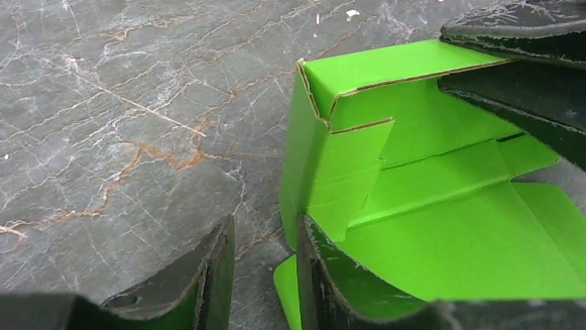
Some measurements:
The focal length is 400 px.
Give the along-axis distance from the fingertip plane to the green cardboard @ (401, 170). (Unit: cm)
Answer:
4.1
